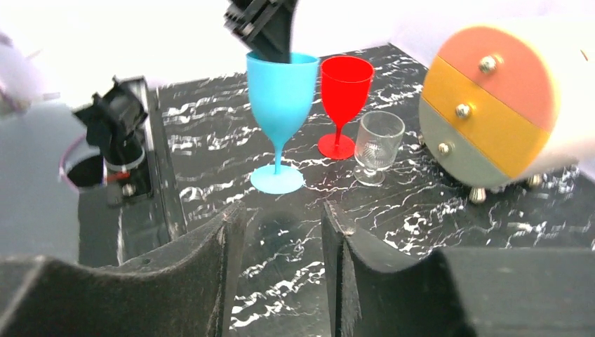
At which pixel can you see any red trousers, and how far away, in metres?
Not in this picture.
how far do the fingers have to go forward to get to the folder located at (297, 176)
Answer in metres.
No folder in view.
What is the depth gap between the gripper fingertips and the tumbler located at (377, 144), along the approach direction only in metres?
0.241 m.
